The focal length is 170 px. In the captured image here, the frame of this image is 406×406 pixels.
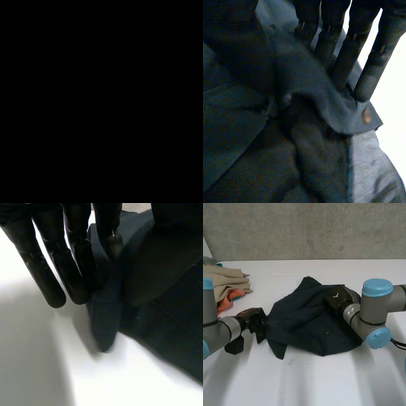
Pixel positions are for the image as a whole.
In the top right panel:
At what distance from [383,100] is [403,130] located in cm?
10.4

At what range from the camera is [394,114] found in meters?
0.49

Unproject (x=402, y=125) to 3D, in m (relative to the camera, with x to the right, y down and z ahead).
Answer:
(0.285, 0.070, 0.475)

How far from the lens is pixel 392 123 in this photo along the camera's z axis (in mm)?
433

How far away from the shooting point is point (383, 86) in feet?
1.67

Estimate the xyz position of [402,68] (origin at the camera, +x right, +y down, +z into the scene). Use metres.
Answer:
(0.287, -0.097, 0.476)

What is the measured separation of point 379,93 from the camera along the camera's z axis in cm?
51.6

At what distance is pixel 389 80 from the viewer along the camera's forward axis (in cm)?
49.8

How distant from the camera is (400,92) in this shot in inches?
18.86

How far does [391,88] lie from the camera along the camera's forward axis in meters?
0.49

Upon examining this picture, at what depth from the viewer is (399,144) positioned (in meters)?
0.39
